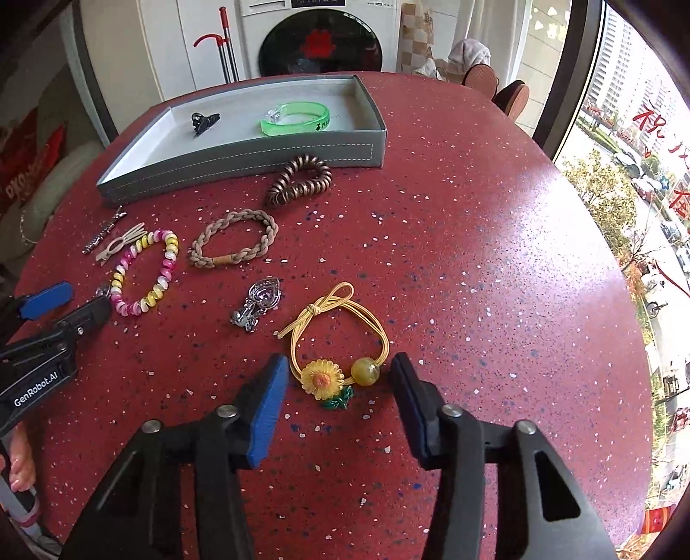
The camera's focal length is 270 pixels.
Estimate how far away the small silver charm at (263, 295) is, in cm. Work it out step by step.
Actual span ≈ 3.3 cm
Endpoints: (242, 327), (276, 278)
Span in pixels = √((276 - 242)² + (327 - 278)²) = 60 px
Distance from the camera = focal length × actual span / span in pixels = 270 × 3.3 / 60 = 14.8 cm
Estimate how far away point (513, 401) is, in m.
0.114
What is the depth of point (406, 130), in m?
0.247
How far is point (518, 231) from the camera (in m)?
0.175
